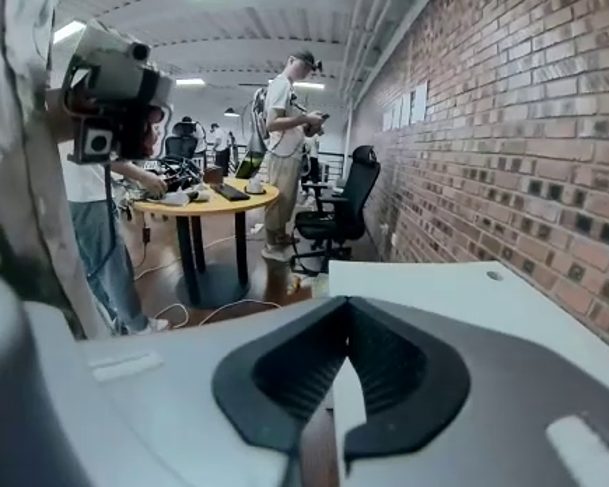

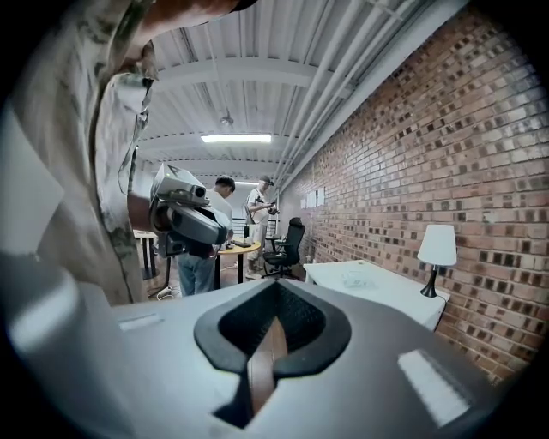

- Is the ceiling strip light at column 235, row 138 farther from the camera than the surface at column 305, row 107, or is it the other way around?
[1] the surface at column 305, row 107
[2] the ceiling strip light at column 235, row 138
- [2] the ceiling strip light at column 235, row 138
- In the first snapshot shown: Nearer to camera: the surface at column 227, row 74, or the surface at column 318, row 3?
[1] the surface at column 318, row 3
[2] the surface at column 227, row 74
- [1] the surface at column 318, row 3
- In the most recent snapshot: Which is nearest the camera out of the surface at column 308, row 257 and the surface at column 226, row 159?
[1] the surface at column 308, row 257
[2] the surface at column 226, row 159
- [1] the surface at column 308, row 257
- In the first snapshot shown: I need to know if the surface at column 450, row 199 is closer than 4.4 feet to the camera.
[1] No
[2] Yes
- [2] Yes
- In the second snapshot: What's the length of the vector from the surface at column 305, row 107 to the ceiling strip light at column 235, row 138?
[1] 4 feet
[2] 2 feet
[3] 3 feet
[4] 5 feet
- [1] 4 feet
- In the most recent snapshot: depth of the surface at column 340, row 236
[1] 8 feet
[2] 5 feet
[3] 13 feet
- [2] 5 feet
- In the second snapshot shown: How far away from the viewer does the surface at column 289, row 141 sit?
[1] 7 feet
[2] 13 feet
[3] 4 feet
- [1] 7 feet
